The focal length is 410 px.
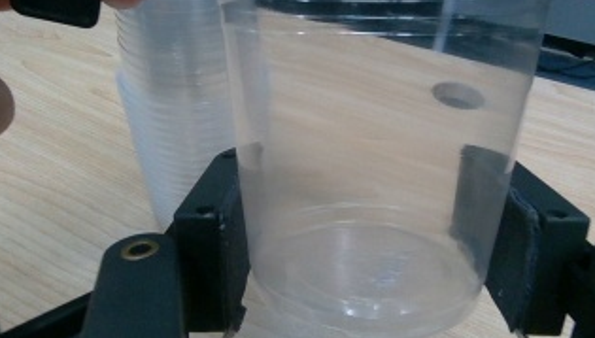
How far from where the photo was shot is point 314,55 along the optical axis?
0.213ft

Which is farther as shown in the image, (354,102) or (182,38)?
(182,38)

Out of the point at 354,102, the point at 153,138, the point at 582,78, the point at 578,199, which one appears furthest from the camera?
the point at 582,78

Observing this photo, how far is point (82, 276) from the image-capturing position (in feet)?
0.71

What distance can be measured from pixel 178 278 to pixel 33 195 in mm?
239

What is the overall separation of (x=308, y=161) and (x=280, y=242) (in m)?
0.02

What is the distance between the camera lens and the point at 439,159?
0.231 feet

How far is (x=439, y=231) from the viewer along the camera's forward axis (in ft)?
0.26

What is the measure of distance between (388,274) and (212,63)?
0.12m

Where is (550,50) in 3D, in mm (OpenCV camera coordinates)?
(1191, -560, 1847)

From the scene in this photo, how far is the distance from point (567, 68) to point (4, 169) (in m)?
2.05

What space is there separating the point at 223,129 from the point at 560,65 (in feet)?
6.64

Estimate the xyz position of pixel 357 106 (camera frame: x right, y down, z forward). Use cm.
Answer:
(1.0, -1.0, 6.7)

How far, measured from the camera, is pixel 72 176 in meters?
0.27

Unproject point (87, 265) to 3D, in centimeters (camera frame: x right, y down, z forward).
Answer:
(-11.0, 5.1, 22.3)

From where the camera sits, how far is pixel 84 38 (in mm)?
430

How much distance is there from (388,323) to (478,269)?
23mm

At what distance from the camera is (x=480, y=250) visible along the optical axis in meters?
0.08

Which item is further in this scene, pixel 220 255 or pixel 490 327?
pixel 490 327

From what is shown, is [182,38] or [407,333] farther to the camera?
[182,38]

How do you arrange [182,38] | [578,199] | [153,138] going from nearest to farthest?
[182,38]
[153,138]
[578,199]

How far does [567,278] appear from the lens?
7.6 cm

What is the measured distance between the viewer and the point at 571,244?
0.08 m
